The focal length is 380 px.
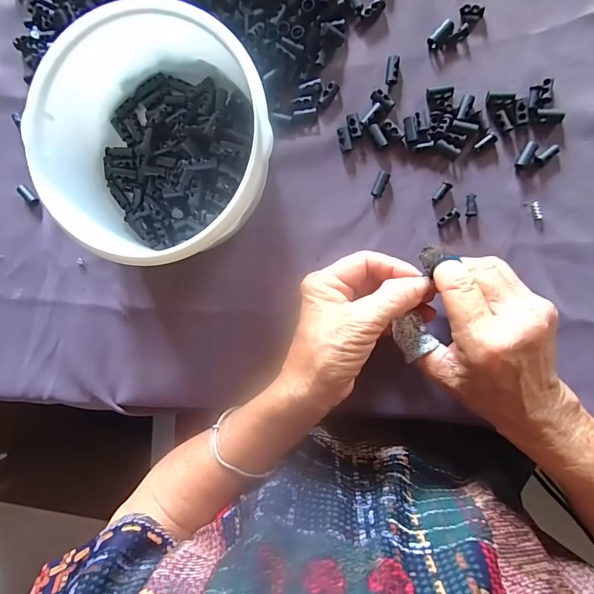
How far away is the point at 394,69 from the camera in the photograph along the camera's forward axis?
0.288m

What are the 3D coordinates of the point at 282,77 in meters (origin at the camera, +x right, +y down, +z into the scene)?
(-0.011, -0.168, 0.293)

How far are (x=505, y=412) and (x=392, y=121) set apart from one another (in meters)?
0.217

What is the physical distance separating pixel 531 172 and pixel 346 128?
0.456ft

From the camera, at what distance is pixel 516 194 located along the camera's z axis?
28.9 centimetres

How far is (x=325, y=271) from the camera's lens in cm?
26.1

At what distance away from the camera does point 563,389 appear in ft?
0.813

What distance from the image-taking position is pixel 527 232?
29.0 centimetres

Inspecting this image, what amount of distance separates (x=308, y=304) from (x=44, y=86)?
228 millimetres

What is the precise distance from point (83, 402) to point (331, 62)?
35.5cm

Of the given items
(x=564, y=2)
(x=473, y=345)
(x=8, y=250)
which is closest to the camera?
(x=473, y=345)

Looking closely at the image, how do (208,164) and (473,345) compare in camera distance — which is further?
(208,164)

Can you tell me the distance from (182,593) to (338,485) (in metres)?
0.116

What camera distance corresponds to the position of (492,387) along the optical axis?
225mm

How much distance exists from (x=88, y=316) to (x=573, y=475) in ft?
1.248

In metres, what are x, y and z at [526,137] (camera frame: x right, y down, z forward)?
(0.168, -0.116, 0.286)

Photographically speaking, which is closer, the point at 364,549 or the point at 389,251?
the point at 364,549

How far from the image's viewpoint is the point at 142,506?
276 mm

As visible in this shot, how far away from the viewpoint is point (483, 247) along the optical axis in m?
0.292

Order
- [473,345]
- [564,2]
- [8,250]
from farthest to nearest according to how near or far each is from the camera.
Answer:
[8,250] > [564,2] > [473,345]

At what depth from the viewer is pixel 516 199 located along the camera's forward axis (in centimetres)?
28.9

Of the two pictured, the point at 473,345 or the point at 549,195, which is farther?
the point at 549,195

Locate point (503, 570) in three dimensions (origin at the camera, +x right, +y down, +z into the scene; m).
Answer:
(0.116, 0.154, 0.214)
